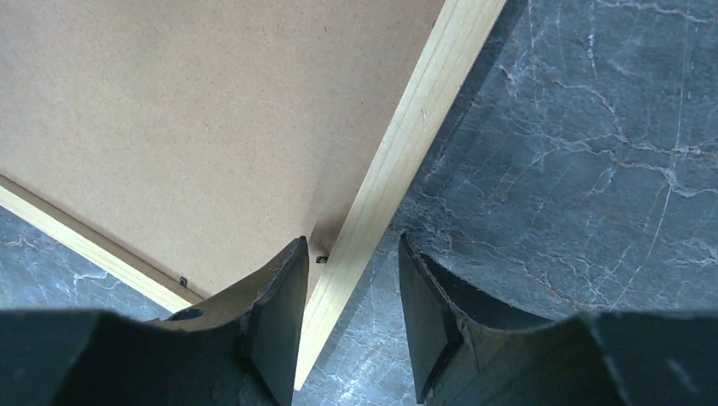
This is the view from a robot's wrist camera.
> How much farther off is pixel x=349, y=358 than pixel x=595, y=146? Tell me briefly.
The depth gap between pixel x=595, y=146 and the farther pixel x=349, y=358 is 0.071 m.
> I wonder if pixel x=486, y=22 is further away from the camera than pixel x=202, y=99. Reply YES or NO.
NO.
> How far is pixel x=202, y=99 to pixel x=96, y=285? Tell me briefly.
The 3D distance between pixel x=202, y=99 and pixel x=96, y=285 comes to 0.168 m.
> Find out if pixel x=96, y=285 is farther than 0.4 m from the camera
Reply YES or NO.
NO.
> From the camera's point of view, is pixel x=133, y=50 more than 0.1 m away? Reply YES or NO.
YES.
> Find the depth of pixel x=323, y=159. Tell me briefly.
From where the picture was taken, pixel x=323, y=159 is about 0.143 m away.
